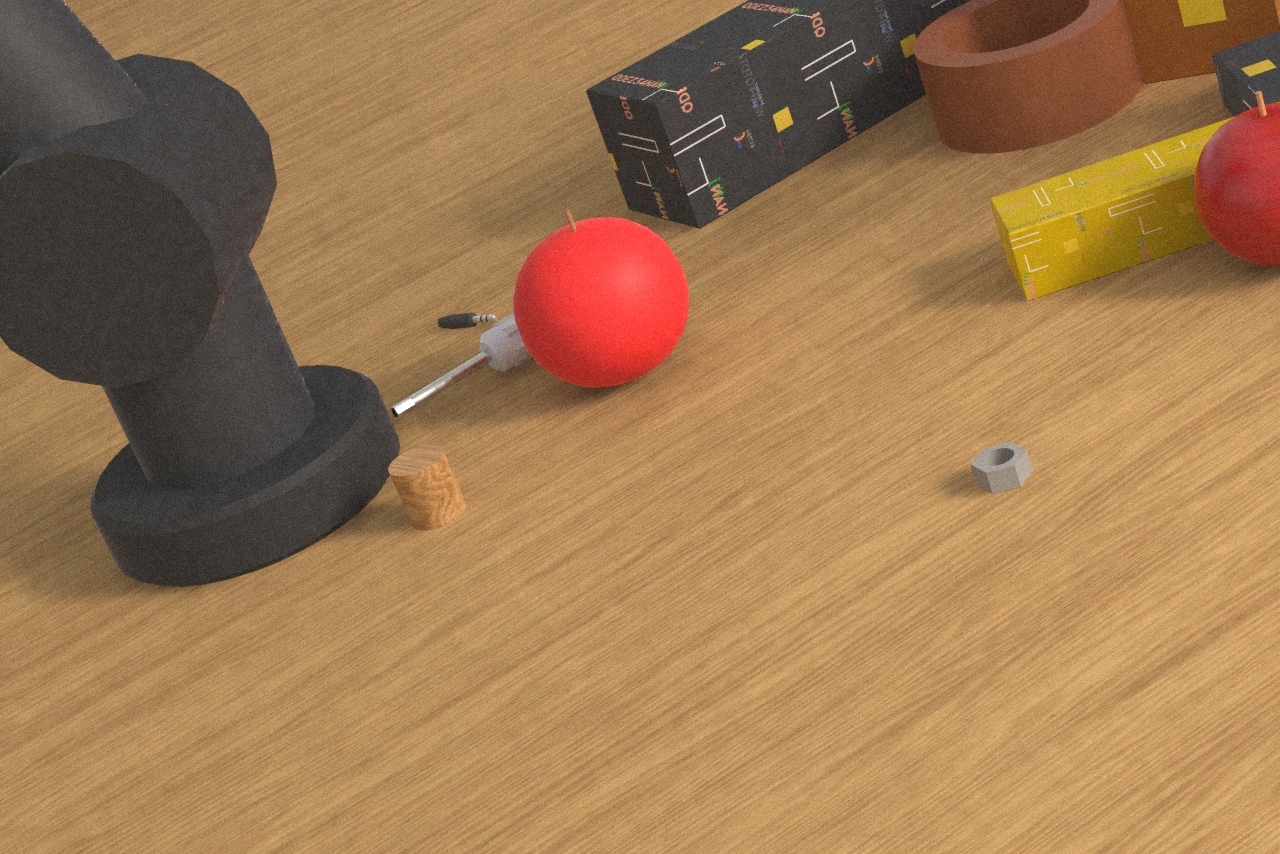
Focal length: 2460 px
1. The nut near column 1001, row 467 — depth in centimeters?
~93.9 cm
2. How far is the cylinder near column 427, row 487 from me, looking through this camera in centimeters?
~106.5 cm
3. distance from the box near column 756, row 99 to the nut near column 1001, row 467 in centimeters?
~39.0 cm
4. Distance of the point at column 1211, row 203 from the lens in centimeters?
~100.9 cm
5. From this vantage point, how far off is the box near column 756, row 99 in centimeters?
~127.3 cm
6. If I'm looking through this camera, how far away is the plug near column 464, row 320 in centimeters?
~125.5 cm
